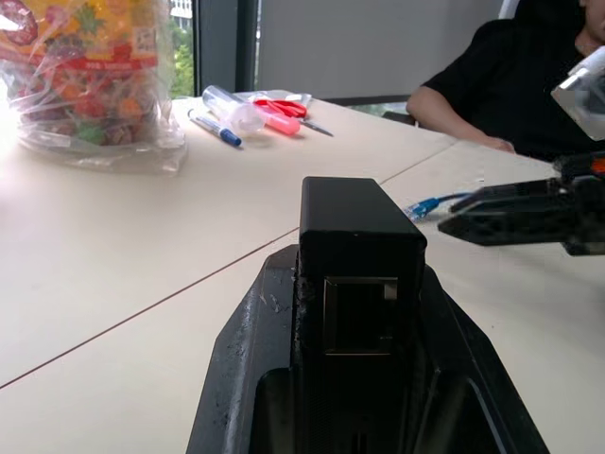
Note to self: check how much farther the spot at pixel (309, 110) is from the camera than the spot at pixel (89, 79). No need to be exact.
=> That's about 33 cm.
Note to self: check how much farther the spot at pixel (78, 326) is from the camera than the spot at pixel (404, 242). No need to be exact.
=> That's about 12 cm.
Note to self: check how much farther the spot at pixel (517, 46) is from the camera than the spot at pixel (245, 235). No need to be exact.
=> That's about 55 cm.
